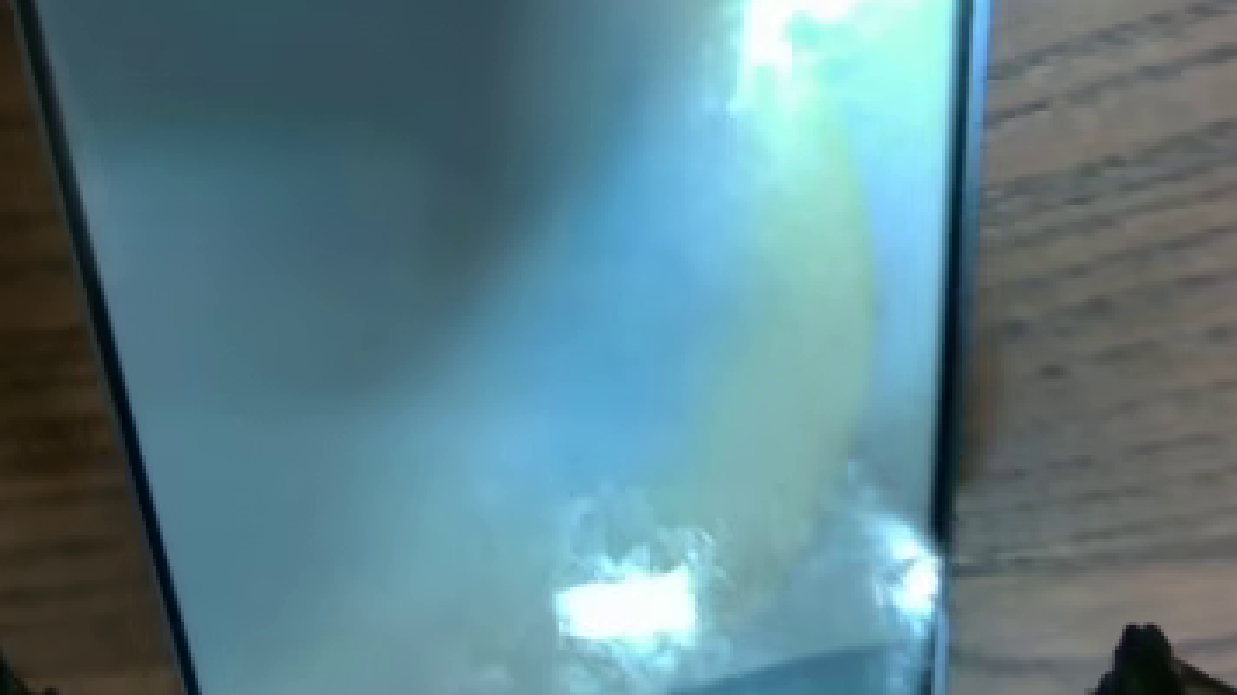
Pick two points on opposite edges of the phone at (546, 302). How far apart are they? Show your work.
Actual span ≈ 7.7 cm
Edges: (92, 302), (964, 302)
Apparent span = 964 - 92 = 872 px
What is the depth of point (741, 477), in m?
0.10
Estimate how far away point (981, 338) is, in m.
0.11
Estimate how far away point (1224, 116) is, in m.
0.10
